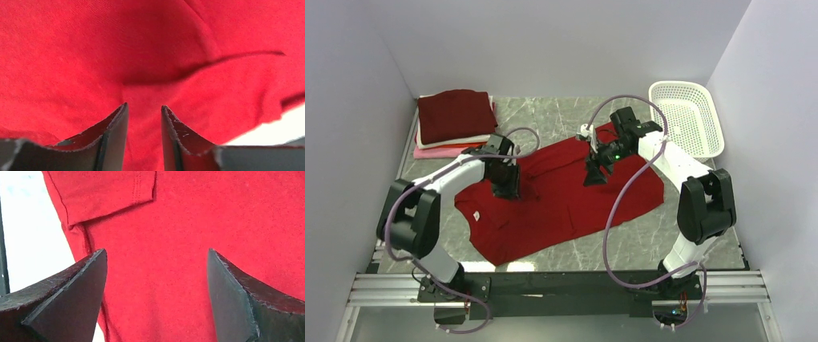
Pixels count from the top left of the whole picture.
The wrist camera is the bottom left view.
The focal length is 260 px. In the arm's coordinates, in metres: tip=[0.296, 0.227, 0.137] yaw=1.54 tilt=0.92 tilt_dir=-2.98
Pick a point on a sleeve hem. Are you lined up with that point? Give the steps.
Sleeve hem: pixel (114, 199)
Spot straight below the gripper: (189, 244)
Gap right in the picture ≈ -0.085 m
Gap up in the picture ≈ 0.049 m
Picture right, in the arm's axes = (cos(yaw), sin(yaw)) = (cos(1.54), sin(1.54)) = (0.031, 1.000)
Picture up, in the arm's axes = (-sin(yaw), cos(yaw)) = (-1.000, 0.031)
Move = gap right · picture right + gap up · picture up = -0.085 · (0.031, 1.000) + 0.049 · (-1.000, 0.031) = (-0.052, -0.083) m
Target = tip + move = (0.296, 0.227) + (-0.052, -0.083) = (0.244, 0.144) m
Length of the move = √((-0.052)² + (-0.083)²) = 0.098 m
Lined up (within 0.02 m)? 0.098 ≥ 0.02, so no
